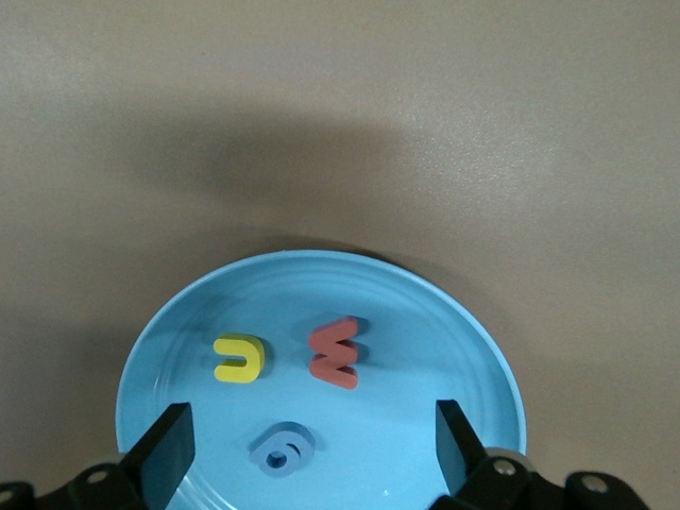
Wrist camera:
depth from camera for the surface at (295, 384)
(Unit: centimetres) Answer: 21.3 cm.
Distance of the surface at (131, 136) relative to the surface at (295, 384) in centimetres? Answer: I get 14.5 cm.
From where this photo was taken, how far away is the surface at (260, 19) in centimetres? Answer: Looks like 17.8 cm.
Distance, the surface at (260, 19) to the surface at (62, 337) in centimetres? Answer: Somewhere around 19.1 cm.
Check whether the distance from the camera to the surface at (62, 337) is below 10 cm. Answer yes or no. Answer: no
